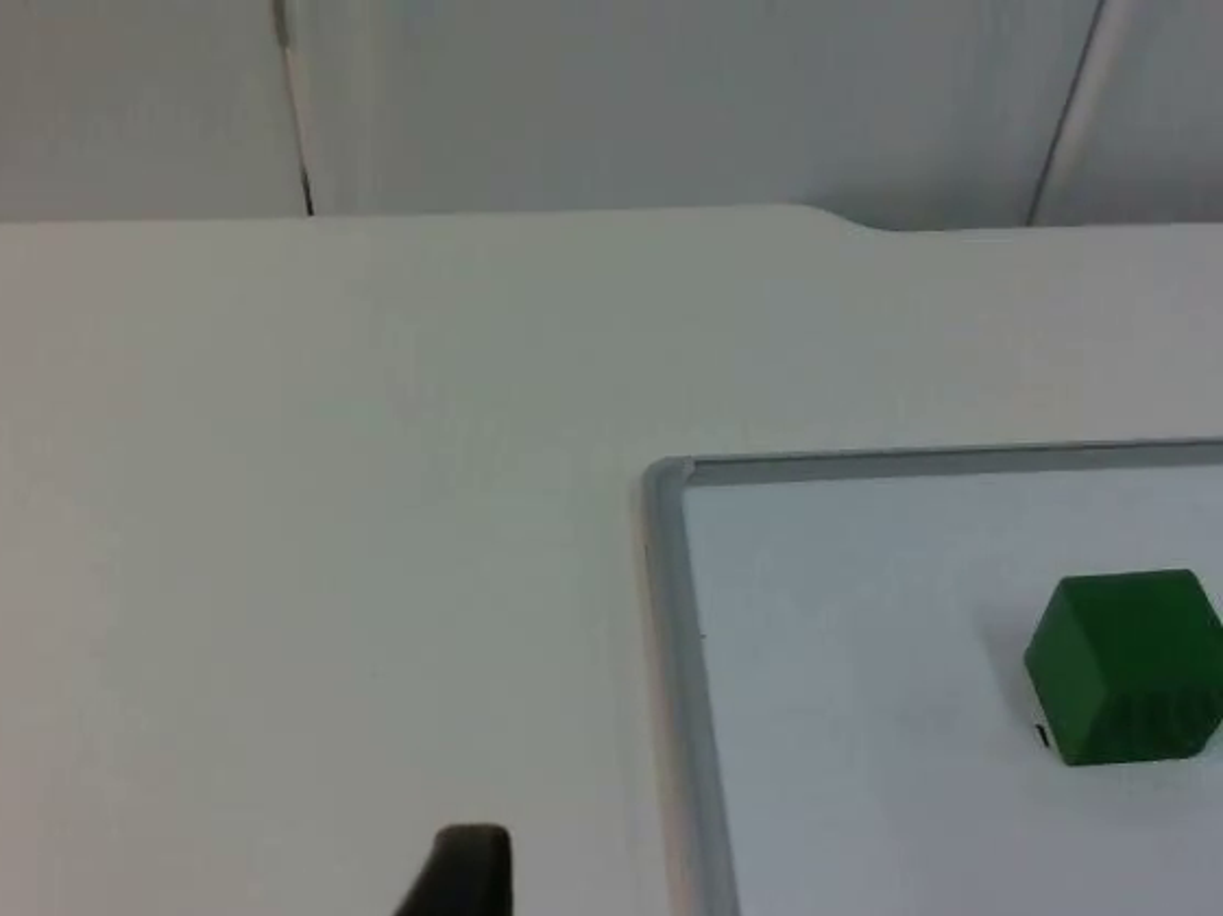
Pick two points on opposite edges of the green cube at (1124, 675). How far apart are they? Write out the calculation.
Physical size ≈ 6.7 cm
Edge pixels: (1118, 574), (1130, 761)
Size in pixels = √((1130 - 1118)² + (761 - 574)²) = 187 px
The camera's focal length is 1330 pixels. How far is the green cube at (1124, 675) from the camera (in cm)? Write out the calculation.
Depth = focal length × physical size / size in pixels = 1330 × 6.7 / 187 = 47.7 cm
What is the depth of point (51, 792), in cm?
48.9
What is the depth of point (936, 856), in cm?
47.1
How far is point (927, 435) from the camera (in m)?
0.61
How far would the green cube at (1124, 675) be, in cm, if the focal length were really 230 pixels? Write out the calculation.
Depth = focal length × physical size / size in pixels = 230 × 6.7 / 187 = 8.2 cm
